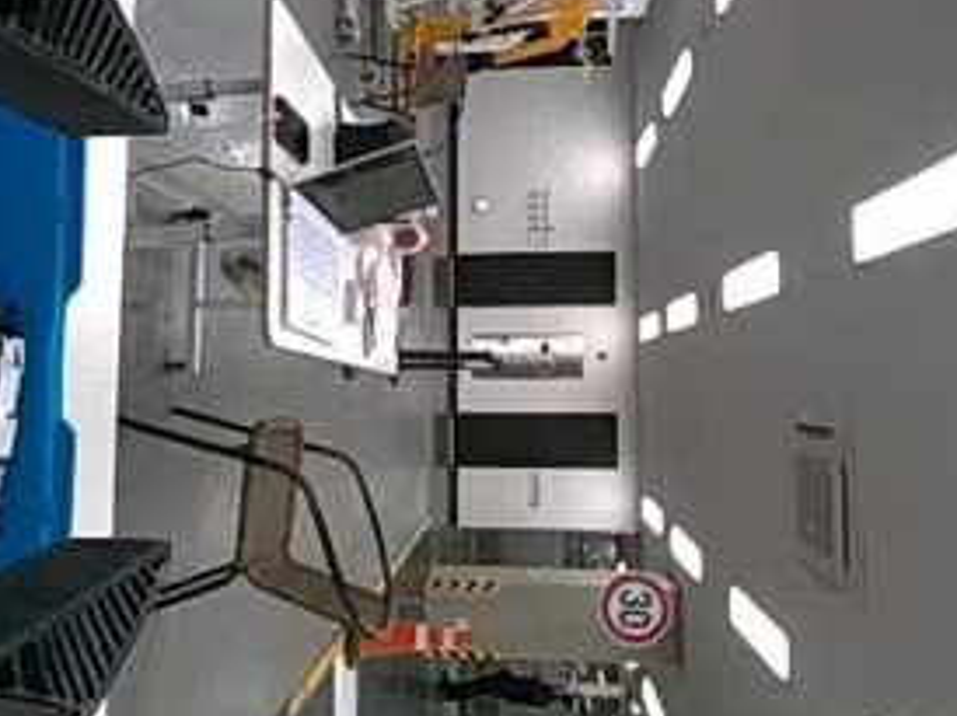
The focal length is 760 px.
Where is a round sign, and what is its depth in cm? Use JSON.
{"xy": [637, 605], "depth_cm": 469.4}
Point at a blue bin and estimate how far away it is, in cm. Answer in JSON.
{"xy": [5, 169], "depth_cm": 46.1}
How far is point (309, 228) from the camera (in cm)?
138.1
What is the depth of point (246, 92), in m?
1.365
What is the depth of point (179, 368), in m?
2.391
